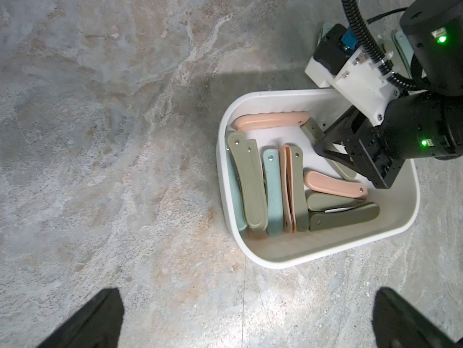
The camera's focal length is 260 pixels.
Input: How far is the white rounded plastic storage box near column 296, row 244 displaced sideways from the gripper fingers? In millimeters, please.
Output: It's 57mm right.
Input: How far must the jaws travel forward to reach the level of the white rounded plastic storage box near column 296, row 244? In millimeters, please.
Output: 148mm from the fingertips.
